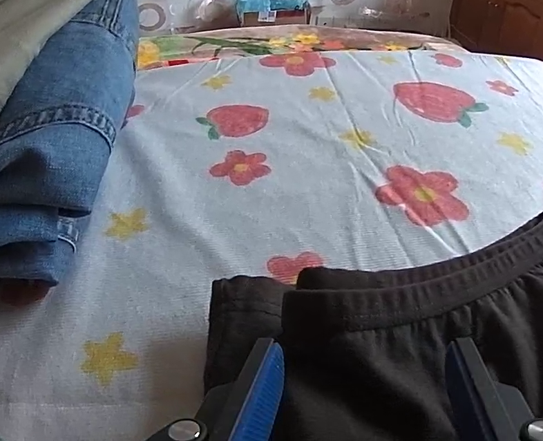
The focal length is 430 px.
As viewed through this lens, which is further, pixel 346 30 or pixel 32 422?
pixel 346 30

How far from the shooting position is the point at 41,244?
0.525ft

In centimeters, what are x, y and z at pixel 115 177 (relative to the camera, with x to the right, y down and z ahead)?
(-9.2, -2.5, 23.9)

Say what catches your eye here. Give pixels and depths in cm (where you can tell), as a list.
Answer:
- dark brown pants (444, 370)
- bed (347, 142): 26.1 cm

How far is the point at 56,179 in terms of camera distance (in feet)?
0.492

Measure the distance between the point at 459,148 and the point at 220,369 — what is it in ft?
0.697

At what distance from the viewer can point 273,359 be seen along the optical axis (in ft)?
0.344

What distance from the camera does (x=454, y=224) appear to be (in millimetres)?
204

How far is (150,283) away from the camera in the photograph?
7.12 inches

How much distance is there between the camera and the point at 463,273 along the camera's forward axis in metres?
0.141

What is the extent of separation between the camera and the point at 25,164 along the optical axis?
0.143 metres

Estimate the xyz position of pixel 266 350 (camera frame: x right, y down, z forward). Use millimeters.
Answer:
(-2, 32, 105)

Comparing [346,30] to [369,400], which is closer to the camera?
[369,400]

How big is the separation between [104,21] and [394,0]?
202.6 cm

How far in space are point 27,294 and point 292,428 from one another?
141 millimetres

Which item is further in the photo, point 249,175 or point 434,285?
point 249,175

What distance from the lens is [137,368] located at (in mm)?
150

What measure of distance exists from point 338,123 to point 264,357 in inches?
8.13
